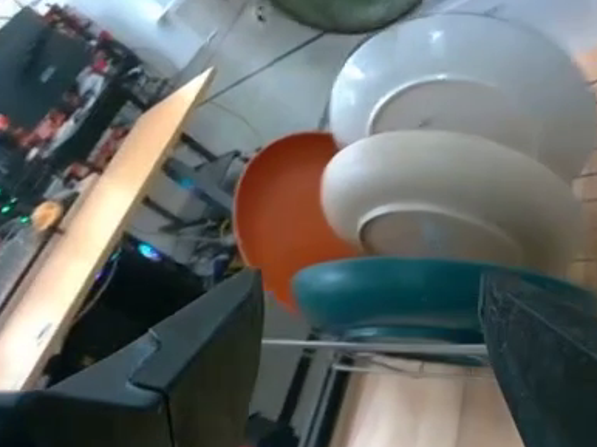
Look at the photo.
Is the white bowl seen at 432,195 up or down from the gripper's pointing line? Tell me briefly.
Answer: You'd move down.
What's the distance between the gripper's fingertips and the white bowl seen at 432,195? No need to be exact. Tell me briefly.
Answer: Distance is 21 cm.
